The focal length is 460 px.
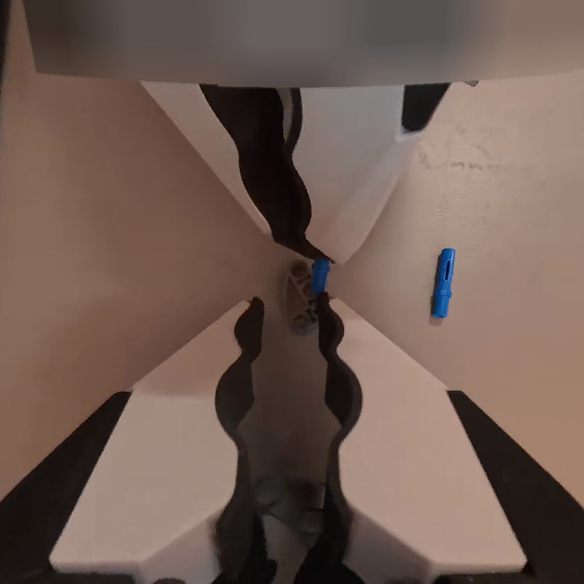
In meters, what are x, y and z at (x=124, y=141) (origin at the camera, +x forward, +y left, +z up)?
(0.185, 0.065, 0.056)

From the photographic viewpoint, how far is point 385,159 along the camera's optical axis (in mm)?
83

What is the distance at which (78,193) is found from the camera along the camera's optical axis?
7.12 inches

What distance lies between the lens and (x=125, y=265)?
0.173m

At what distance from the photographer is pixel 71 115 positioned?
0.189 metres

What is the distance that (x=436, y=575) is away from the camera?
5.8 centimetres

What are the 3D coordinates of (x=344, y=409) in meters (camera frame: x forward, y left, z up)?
(0.103, -0.012, -0.028)

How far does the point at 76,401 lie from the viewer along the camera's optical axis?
0.162m

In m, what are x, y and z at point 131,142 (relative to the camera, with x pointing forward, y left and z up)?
(0.185, 0.062, 0.056)

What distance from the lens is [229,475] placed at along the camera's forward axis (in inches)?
2.84

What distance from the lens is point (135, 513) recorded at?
0.065m

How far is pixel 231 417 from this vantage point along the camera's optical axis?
0.102 metres
